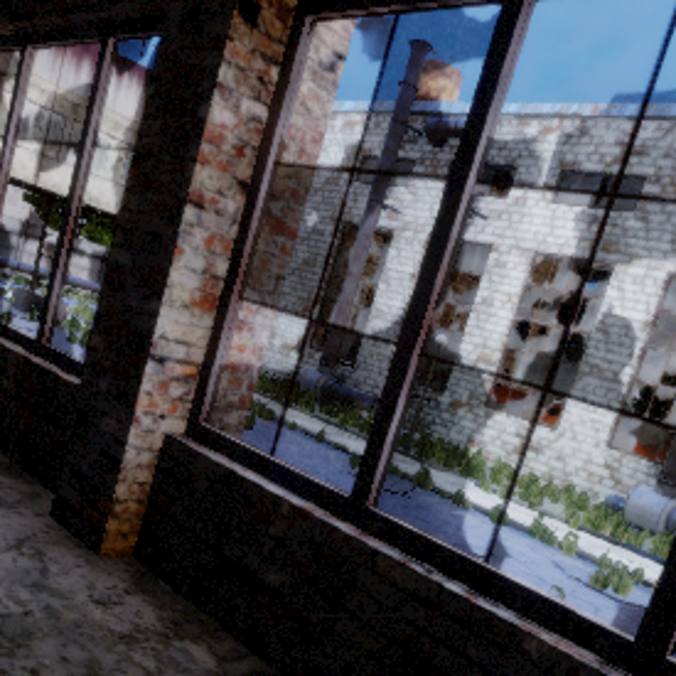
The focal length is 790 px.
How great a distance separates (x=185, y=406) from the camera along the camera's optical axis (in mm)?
4105

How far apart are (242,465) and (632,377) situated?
21.1m

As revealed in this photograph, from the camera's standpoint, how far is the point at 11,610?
302 cm

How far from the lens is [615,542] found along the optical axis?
16.9 meters

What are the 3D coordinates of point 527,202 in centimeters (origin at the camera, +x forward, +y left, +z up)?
(2657, -604, 403)

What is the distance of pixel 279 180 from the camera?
425cm

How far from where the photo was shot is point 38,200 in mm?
57550

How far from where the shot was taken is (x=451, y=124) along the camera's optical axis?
27.8 meters

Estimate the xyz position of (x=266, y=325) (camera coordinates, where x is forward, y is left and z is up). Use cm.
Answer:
(437, 39, 3)

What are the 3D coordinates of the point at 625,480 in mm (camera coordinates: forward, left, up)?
(22017, -8151, -4166)

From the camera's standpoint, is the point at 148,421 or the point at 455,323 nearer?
the point at 148,421

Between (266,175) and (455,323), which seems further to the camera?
(455,323)

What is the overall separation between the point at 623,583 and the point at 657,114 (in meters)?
16.0

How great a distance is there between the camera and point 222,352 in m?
4.08

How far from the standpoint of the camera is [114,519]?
393 centimetres

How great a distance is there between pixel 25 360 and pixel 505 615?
155 inches

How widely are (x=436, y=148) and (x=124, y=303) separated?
26768mm

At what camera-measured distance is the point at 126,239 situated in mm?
4247

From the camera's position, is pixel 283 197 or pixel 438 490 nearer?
pixel 283 197

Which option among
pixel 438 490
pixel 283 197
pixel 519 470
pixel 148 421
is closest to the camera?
pixel 148 421

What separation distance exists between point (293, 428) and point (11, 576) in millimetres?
16746

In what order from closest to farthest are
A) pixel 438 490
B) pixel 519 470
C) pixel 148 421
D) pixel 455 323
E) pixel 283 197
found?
pixel 148 421, pixel 283 197, pixel 438 490, pixel 519 470, pixel 455 323

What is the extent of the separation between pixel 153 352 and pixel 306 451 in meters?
13.7
